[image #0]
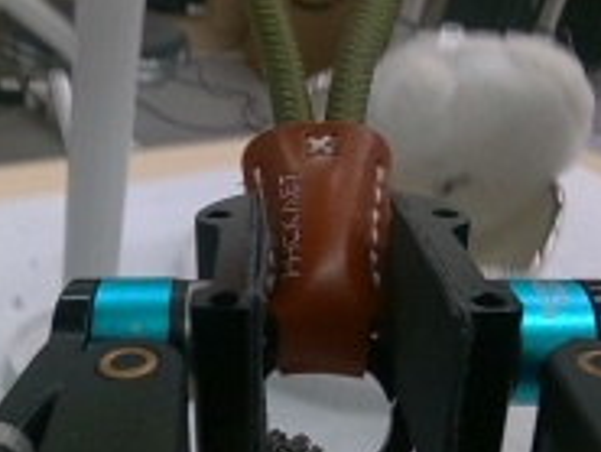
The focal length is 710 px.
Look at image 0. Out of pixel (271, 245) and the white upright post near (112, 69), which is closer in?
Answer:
pixel (271, 245)
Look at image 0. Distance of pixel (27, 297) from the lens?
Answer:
about 0.320 m
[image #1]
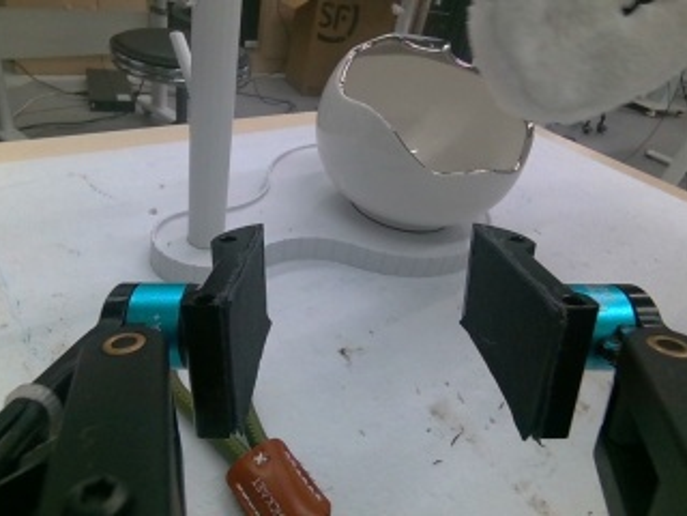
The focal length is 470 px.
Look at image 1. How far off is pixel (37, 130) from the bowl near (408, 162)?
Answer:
about 1.901 m
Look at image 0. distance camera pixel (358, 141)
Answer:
about 0.112 m
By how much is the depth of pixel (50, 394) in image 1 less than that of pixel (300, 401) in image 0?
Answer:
0.233 m
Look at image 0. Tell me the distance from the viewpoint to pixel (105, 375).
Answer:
about 0.071 m
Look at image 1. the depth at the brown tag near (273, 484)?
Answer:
about 0.156 m
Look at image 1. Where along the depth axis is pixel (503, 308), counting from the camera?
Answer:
about 0.093 m
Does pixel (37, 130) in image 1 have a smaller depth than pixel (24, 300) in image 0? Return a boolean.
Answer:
false
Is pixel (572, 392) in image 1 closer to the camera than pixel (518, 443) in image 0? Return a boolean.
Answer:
true
